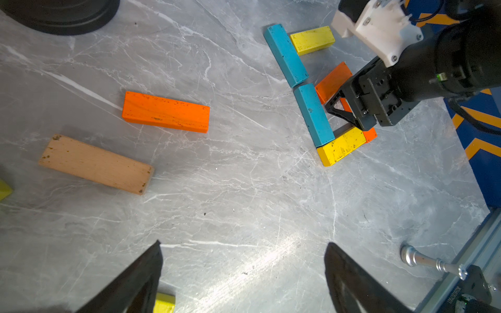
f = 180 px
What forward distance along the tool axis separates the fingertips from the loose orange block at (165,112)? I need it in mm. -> ~132 mm
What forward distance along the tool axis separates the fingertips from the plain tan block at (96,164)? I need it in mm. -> ~83 mm
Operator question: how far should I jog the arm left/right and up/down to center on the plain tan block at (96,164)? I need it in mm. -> Left by 142 mm; up by 4 mm
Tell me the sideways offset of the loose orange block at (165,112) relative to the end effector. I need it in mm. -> Left by 89 mm
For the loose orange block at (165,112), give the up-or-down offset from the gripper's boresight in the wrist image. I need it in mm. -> Up by 38 mm
